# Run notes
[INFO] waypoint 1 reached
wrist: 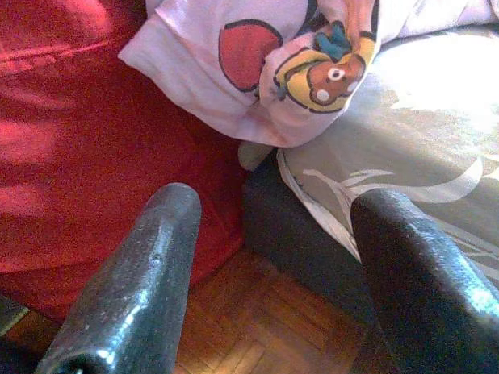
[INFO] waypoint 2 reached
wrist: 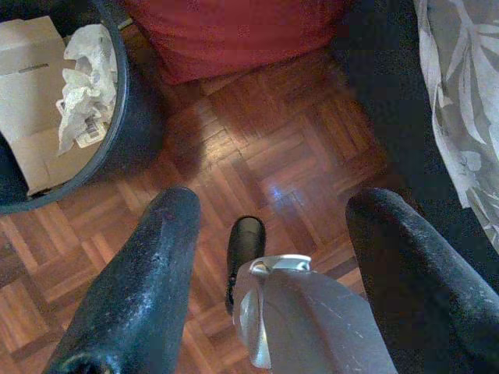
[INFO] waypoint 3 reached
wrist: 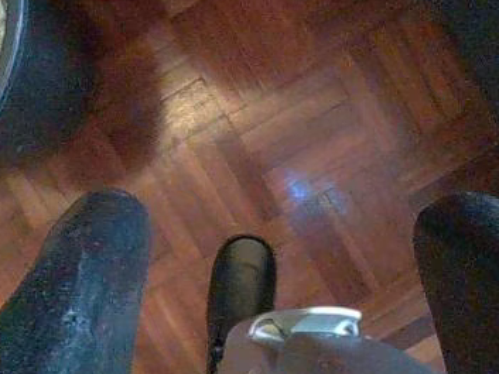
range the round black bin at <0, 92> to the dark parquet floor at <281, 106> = 34.0 centimeters.
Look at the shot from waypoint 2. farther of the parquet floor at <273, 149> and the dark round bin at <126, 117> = The parquet floor.
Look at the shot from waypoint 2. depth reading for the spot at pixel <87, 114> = 47.8 centimeters.
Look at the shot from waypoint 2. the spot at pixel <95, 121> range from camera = 48.6 centimeters.
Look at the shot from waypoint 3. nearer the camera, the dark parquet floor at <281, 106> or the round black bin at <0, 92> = The round black bin.
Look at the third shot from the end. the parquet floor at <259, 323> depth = 56.4 centimeters.
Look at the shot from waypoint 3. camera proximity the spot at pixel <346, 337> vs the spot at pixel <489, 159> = The spot at pixel <346, 337>.
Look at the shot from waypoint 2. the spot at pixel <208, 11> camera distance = 41.8 centimeters.
